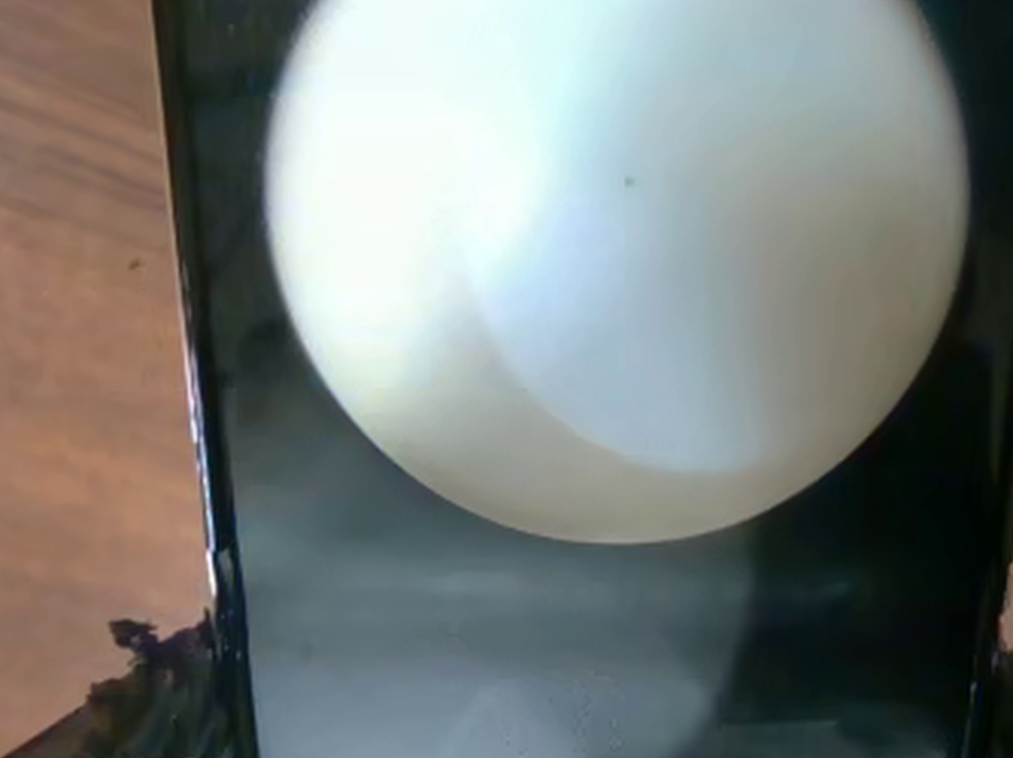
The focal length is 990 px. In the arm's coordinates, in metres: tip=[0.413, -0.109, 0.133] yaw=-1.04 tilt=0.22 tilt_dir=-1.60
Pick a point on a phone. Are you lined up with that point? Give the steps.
Phone: pixel (689, 701)
Spot straight below the gripper: (616, 701)
Offset right in the image ≈ 0.006 m
Offset up in the image ≈ 0.006 m
Image right, in the arm's axes = (cos(yaw), sin(yaw)) = (cos(-1.04), sin(-1.04)) = (0.506, -0.862)
Image up, in the arm's axes = (-sin(yaw), cos(yaw)) = (0.862, 0.506)
Move = offset right * image right + offset up * image up = 0.006 * (0.506, -0.862) + 0.006 * (0.862, 0.506) = (0.008, -0.002) m
Target = tip + move = (0.413, -0.109) + (0.008, -0.002) = (0.421, -0.111) m
Distance to move = sqrt(0.008^2 + (-0.002)^2) = 0.008 m
Lined up (within 0.02 m)? 0.008 < 0.02, so yes
